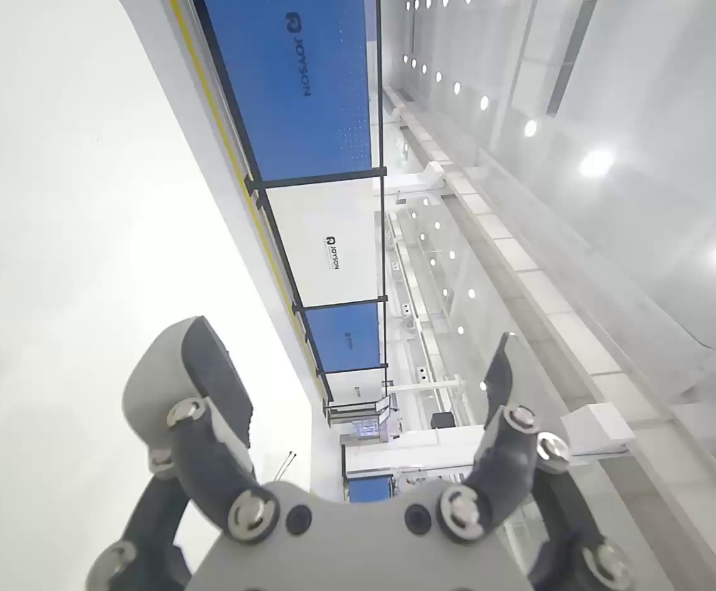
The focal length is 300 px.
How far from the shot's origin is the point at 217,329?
1.360ft

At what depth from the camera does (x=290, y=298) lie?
106.28 inches

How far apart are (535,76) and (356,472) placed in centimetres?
634.1

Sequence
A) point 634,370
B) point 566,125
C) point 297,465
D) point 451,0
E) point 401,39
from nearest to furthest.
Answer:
point 297,465
point 634,370
point 566,125
point 451,0
point 401,39

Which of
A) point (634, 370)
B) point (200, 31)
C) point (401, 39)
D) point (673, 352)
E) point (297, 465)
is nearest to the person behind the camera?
point (297, 465)

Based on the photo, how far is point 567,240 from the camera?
357.6cm

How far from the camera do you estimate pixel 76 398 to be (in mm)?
199

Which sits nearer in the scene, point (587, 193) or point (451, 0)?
point (587, 193)

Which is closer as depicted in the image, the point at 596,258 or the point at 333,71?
the point at 333,71

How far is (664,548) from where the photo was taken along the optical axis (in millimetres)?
2276

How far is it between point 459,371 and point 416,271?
245.7 cm

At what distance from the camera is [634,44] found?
9.073 ft

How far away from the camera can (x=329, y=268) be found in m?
2.474

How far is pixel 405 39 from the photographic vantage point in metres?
7.242

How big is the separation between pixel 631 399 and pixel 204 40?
4.603 m

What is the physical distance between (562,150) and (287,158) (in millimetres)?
3462

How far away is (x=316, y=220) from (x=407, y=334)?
13.602 ft

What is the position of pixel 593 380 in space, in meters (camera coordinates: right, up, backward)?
(2.454, -0.885, -2.858)

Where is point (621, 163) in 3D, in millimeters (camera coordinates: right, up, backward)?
(2698, 1357, -2958)

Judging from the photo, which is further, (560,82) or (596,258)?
(560,82)

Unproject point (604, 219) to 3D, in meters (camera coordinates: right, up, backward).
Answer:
(2.717, 0.833, -3.156)

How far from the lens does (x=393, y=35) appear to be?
23.593ft

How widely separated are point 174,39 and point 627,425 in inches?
175.29
